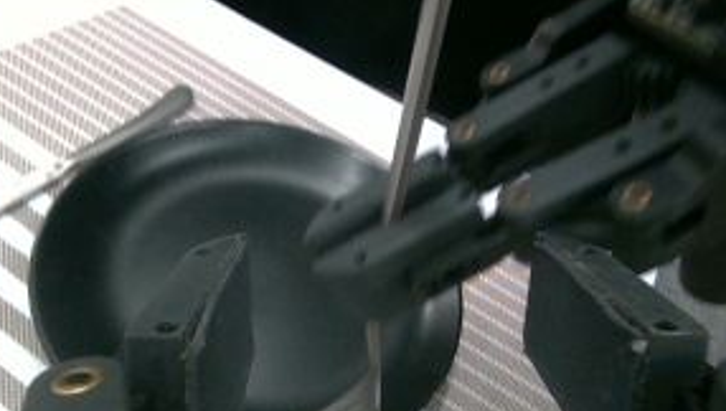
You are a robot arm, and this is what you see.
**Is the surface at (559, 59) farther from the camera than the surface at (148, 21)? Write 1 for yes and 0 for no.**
0

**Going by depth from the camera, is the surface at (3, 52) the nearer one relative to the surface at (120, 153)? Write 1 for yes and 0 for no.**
0

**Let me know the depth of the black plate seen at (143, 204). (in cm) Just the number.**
29.4

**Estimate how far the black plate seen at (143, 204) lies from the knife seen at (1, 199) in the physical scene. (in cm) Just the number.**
7.4

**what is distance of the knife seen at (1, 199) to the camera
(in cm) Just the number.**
28.3

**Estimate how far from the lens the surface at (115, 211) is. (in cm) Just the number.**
28.3

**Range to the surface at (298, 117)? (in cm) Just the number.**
40.1

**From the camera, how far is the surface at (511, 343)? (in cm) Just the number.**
31.4

